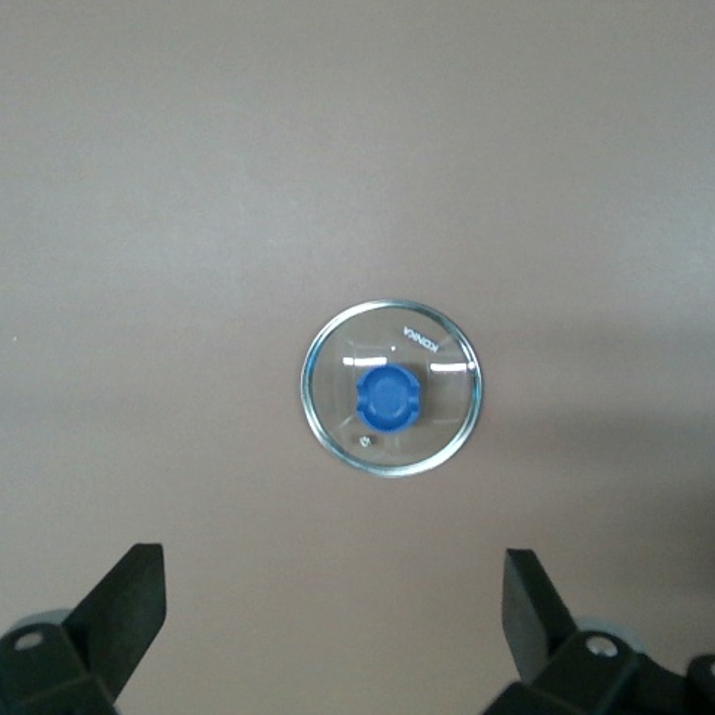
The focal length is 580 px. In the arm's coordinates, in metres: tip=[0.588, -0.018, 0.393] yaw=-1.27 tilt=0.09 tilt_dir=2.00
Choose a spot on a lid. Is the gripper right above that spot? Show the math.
Lid: pixel (392, 388)
Where the gripper would land: (396, 395)
Offset right in the picture: about -0.004 m
Offset up in the picture: about 0.008 m
Picture right, in the arm's axes = (cos(yaw), sin(yaw)) = (cos(-1.27), sin(-1.27)) = (0.296, -0.955)
Picture up, in the arm's axes = (-sin(yaw), cos(yaw)) = (0.955, 0.296)
Move = offset right * picture right + offset up * picture up = -0.004 * (0.296, -0.955) + 0.008 * (0.955, 0.296) = (0.006, 0.006) m
New position = tip + move = (0.588, -0.018) + (0.006, 0.006) = (0.594, -0.012) m
Distance to move = sqrt(0.006^2 + 0.006^2) = 0.008 m
Lined up (within 0.02 m)? 0.008 < 0.02, so yes
